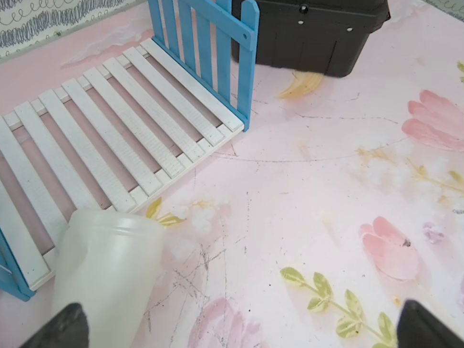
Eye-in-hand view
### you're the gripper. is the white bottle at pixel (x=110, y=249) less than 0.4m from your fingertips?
yep

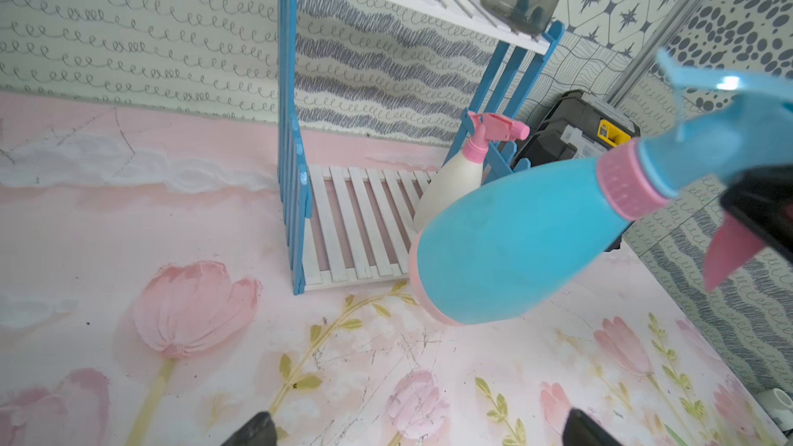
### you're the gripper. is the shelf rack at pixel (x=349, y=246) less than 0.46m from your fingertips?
yep

